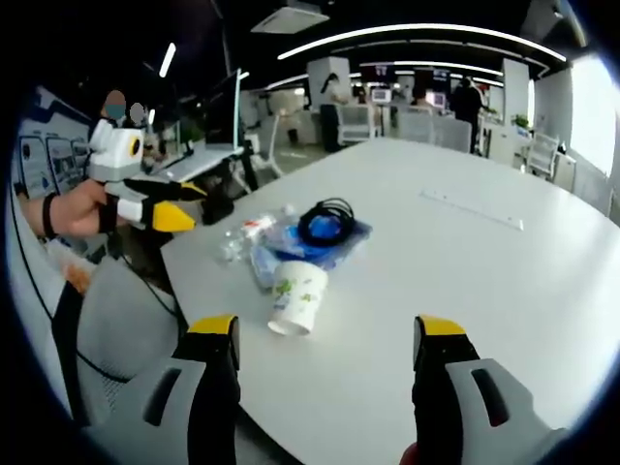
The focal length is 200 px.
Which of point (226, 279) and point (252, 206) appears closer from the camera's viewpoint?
point (226, 279)

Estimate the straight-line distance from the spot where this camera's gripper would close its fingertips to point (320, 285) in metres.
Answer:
0.128

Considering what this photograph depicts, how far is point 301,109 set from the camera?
3.938 metres

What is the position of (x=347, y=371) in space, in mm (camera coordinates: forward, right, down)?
(190, 31, 165)

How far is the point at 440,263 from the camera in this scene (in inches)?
11.71

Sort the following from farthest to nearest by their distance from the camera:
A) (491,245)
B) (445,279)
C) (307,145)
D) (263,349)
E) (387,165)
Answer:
(307,145)
(387,165)
(491,245)
(445,279)
(263,349)

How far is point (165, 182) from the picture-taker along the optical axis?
0.783 feet

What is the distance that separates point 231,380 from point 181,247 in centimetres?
48.0

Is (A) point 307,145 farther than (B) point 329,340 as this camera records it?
Yes

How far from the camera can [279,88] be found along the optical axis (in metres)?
3.894

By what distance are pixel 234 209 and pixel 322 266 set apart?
35.4 centimetres

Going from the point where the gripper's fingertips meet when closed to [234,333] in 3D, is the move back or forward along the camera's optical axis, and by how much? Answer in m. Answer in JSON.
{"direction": "back", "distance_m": 0.039}

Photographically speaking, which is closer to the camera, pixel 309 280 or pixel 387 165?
pixel 309 280

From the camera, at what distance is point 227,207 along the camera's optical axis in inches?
20.78

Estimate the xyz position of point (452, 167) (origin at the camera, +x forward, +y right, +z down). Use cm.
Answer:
(64.4, 50.8, -22.8)

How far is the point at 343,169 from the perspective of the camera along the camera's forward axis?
69.6 centimetres

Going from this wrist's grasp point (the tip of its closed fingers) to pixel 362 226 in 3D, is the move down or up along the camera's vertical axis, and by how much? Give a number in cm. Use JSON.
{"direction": "up", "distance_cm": 5.6}

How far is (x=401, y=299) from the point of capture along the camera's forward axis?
10.23 inches

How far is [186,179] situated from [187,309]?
32.8 cm

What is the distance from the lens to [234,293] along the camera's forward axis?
305mm

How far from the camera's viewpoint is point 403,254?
33.2 centimetres

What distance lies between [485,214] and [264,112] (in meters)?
4.816

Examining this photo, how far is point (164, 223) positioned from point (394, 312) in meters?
0.299

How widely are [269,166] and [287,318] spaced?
152.4 centimetres

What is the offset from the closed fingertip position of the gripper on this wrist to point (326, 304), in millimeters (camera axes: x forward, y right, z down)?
(146, -1, 54)

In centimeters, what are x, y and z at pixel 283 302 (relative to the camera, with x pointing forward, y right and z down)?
(22.1, -4.2, 8.7)

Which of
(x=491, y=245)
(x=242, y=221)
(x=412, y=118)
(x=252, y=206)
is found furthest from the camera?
(x=412, y=118)
